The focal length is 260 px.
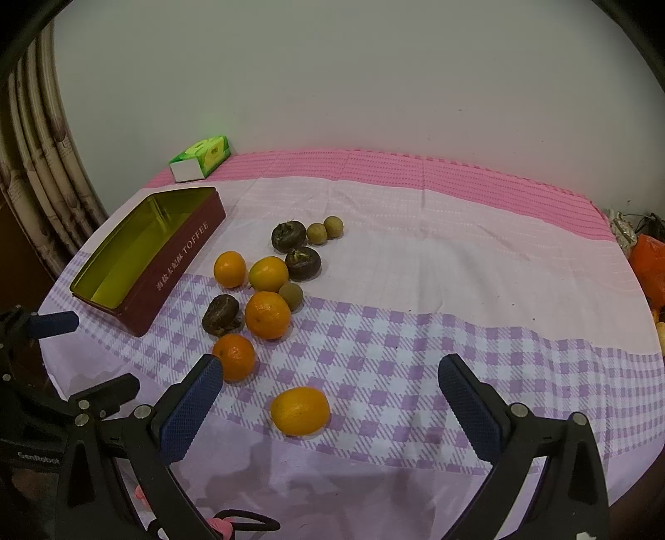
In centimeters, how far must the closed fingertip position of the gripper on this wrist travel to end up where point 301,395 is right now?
5.4

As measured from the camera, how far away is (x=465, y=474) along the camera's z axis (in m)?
0.128

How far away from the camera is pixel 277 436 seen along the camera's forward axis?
166mm

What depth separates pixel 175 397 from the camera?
7.0cm

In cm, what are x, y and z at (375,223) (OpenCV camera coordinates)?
(5.8, -7.6, 32.4)

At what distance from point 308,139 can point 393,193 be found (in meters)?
0.266

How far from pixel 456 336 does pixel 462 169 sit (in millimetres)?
381

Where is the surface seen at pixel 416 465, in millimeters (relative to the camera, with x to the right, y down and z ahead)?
(61, 132, 142)

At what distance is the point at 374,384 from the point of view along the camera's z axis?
191 mm

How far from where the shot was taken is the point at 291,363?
8.13 inches

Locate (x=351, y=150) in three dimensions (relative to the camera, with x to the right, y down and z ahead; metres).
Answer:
(0.044, -0.279, 0.491)

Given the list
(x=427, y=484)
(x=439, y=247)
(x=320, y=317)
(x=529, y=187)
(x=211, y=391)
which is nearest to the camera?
(x=211, y=391)

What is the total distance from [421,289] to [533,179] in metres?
0.460

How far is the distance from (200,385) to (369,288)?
196 millimetres

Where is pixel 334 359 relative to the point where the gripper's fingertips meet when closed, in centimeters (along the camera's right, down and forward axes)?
(0.2, 2.8, 7.9)

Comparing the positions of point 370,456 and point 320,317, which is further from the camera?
point 320,317

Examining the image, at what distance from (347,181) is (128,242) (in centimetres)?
39.8

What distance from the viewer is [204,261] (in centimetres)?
30.2

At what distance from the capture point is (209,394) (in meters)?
0.089

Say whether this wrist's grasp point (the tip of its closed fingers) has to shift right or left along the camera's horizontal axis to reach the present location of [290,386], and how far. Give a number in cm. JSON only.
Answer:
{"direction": "left", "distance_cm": 3.4}

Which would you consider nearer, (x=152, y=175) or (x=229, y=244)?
(x=229, y=244)

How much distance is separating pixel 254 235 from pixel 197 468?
28.0cm

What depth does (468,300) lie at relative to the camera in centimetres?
23.4

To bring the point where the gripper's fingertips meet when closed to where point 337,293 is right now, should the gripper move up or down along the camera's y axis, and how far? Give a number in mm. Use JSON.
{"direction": "up", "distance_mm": 26}

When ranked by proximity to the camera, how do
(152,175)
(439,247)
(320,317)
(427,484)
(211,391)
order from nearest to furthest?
(211,391) → (427,484) → (320,317) → (439,247) → (152,175)

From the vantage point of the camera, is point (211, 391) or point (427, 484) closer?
point (211, 391)

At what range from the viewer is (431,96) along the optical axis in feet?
1.205
